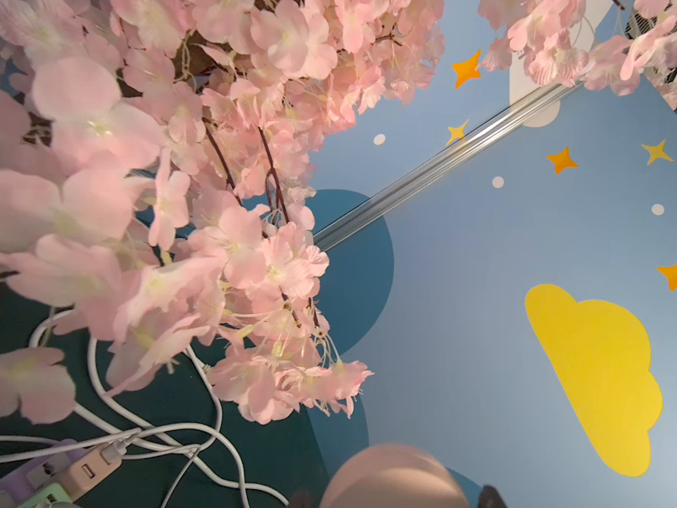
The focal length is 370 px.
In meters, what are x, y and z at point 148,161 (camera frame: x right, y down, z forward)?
(-0.078, -0.035, 0.174)

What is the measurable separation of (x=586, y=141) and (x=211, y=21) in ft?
2.42

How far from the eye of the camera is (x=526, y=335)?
67.0cm

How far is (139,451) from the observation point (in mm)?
450

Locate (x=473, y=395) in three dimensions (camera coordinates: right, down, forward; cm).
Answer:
(27.0, 26.5, 68.7)

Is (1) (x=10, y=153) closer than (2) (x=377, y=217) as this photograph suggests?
Yes

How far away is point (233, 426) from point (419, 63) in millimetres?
540

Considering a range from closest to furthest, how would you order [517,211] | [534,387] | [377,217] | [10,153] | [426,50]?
[10,153] < [426,50] < [534,387] < [517,211] < [377,217]

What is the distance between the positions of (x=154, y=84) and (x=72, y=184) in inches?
6.09

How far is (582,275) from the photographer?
2.142 feet

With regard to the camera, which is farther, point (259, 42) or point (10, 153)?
point (259, 42)

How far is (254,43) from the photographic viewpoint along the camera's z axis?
0.930ft

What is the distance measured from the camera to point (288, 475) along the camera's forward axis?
0.64 meters

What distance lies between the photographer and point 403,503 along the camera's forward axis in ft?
0.24

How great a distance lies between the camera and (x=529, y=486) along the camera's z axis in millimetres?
606

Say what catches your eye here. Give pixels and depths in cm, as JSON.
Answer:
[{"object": "bluetooth headset", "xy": [394, 500], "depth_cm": 7.4}]

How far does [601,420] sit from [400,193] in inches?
22.72

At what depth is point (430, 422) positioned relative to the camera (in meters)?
0.71
